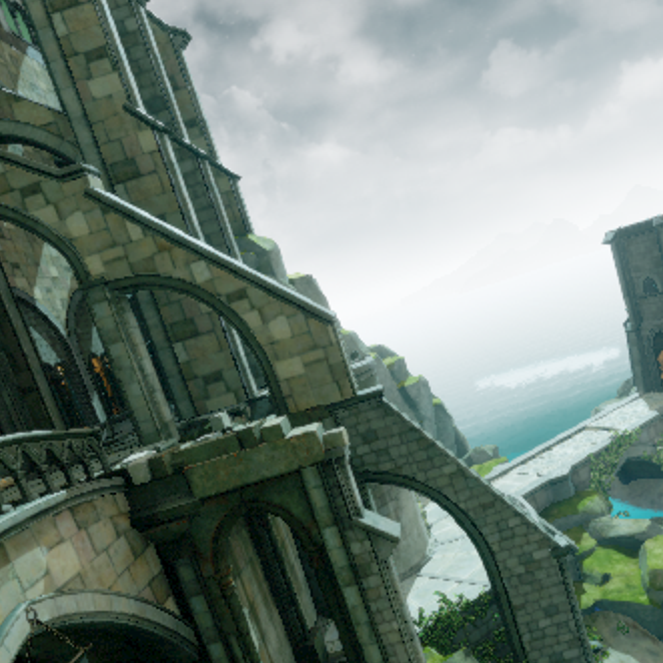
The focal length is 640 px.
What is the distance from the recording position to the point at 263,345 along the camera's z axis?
18.0 m

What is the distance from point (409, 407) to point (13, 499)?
878 inches

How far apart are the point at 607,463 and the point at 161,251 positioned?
894 inches

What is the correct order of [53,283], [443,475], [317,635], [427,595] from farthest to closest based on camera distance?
[53,283]
[427,595]
[317,635]
[443,475]

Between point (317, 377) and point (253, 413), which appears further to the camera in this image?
point (253, 413)

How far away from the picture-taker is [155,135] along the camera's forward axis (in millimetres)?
22270

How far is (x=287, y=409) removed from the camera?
59.3 feet

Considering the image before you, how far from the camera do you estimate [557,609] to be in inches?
685

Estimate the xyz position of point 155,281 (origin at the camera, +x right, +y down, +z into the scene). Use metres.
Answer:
(-4.63, -1.24, 18.30)

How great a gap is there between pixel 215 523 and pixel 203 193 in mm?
15666

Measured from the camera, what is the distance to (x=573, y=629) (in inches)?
684

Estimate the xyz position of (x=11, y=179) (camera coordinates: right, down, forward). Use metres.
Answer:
(-8.22, -3.84, 18.55)

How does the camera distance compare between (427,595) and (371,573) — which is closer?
(371,573)

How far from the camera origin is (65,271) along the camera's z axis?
983 inches

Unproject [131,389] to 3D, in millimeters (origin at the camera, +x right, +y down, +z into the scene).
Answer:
(-5403, 1702, 18435)

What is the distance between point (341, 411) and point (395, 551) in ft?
26.8

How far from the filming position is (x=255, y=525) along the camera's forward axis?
60.1 feet

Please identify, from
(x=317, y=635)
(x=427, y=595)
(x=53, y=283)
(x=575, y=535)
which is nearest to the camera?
(x=317, y=635)

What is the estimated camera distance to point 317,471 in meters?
13.9

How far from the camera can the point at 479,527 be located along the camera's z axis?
691 inches

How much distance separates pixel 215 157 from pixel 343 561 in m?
22.0

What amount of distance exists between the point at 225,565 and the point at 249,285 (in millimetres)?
7380

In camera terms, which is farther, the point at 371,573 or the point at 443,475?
the point at 443,475
